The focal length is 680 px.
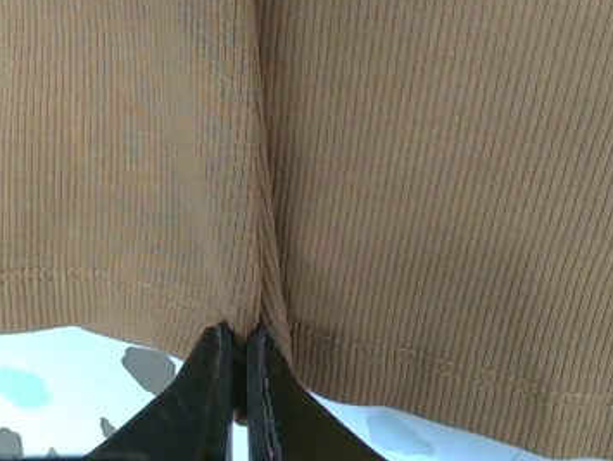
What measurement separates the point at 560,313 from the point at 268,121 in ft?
0.23

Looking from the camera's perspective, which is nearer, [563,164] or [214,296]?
[563,164]

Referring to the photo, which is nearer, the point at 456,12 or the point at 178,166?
the point at 456,12

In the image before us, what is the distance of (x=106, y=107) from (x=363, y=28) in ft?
0.19

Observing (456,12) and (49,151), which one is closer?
(456,12)

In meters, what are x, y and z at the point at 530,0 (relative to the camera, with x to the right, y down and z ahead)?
(0.038, -0.039, 0.121)

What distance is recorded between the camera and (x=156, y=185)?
150mm

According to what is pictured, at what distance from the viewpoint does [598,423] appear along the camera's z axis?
0.15 meters

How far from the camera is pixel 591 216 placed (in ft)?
0.43

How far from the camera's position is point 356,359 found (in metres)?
0.15

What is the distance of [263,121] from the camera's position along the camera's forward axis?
0.14m

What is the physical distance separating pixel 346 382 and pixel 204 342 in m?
0.04

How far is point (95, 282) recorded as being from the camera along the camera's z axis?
0.531 ft

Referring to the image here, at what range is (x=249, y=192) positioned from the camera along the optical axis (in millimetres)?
136

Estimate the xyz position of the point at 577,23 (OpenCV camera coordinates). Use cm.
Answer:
(4.6, -3.5, 12.1)

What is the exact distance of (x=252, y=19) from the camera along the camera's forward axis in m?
0.13

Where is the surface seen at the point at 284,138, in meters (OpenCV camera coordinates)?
(-0.005, -0.018, 0.139)

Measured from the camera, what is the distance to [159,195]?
0.15 m

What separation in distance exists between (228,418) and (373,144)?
6.6cm

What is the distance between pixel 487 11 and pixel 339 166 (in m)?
0.04

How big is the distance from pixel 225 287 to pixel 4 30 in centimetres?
7.3
